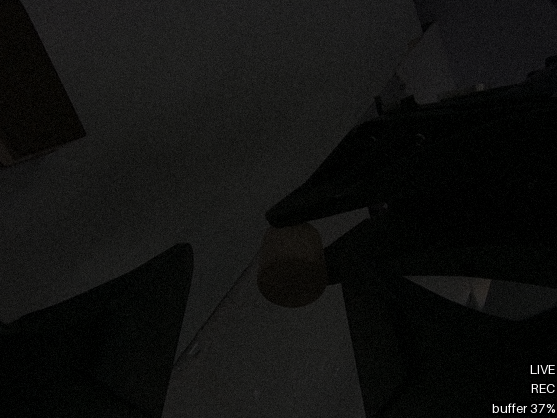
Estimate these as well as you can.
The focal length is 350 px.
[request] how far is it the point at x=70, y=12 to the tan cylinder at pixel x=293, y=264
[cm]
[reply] Just about 22.4 cm.
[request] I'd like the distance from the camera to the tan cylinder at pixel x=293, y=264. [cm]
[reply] The tan cylinder at pixel x=293, y=264 sits about 15.3 cm away.
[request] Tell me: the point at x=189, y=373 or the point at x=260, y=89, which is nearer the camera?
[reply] It looks like the point at x=189, y=373 is nearer.
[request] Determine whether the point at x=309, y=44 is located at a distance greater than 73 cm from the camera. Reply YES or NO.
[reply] NO
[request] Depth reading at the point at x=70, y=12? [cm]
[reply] 23.2 cm, roughly.
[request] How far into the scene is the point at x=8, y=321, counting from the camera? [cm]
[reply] Roughly 20.1 cm.
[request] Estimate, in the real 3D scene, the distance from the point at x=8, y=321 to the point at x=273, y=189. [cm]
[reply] Estimated: 23.2 cm.
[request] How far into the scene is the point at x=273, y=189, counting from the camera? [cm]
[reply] That's 35.7 cm.
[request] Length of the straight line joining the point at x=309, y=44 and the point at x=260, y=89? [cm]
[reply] Somewhere around 10.7 cm.
